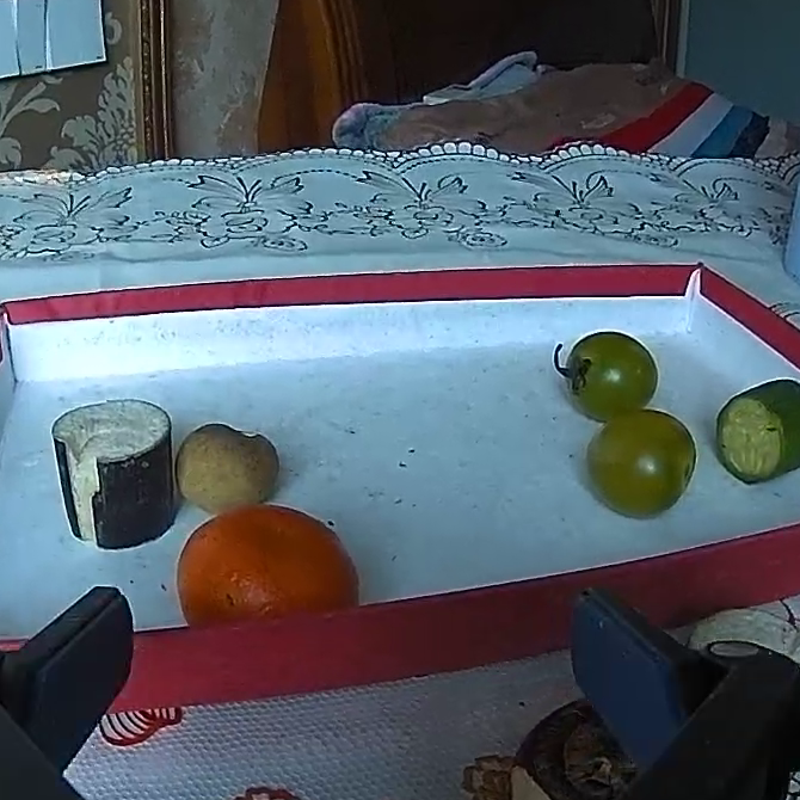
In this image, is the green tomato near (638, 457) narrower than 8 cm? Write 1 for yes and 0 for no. 1
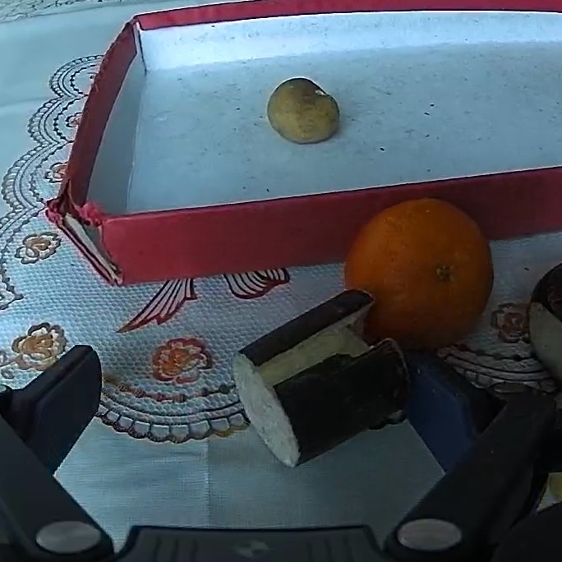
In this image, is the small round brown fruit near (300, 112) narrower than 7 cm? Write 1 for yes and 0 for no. 1
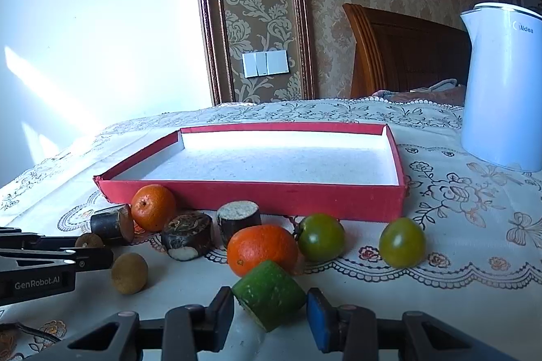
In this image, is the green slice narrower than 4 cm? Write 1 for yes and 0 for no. 1
